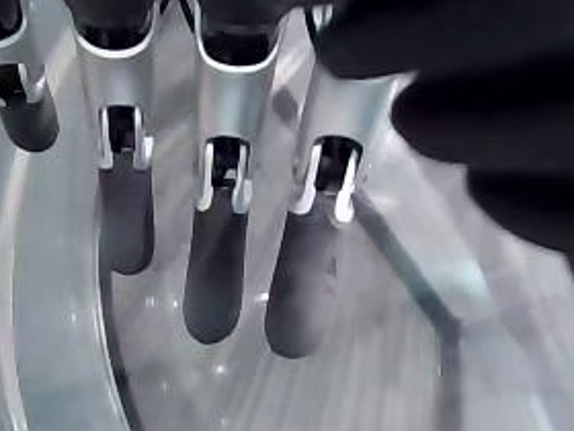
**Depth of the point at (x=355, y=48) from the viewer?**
Looks like 2.9 inches.

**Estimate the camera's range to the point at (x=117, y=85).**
Its depth is about 5.2 inches.

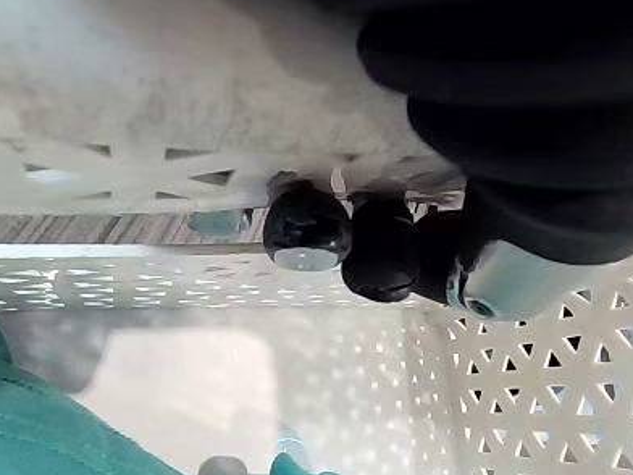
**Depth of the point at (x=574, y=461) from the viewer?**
Looks like 6.8 inches.

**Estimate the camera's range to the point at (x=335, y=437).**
Its depth is about 8.9 inches.

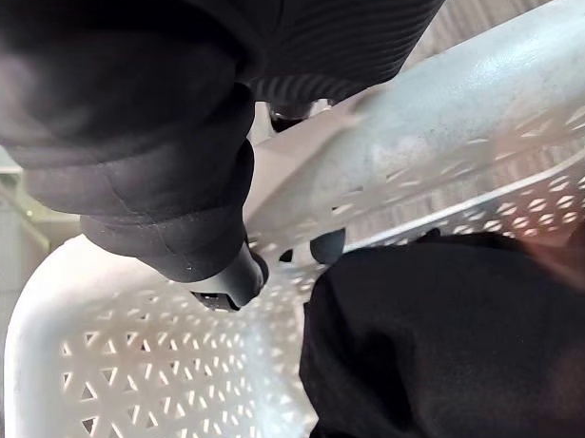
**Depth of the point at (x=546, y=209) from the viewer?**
Looks like 7.1 inches.

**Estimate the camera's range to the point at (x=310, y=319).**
Its depth is about 6.4 inches.

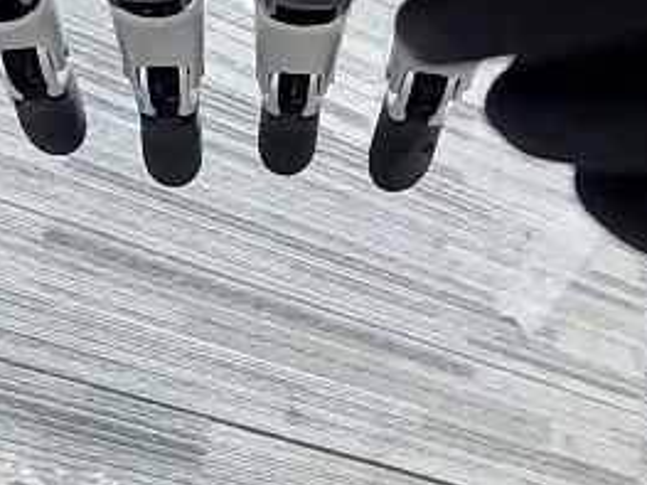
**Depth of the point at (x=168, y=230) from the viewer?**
Looks like 25.6 inches.

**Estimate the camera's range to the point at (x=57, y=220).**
Its depth is about 24.2 inches.

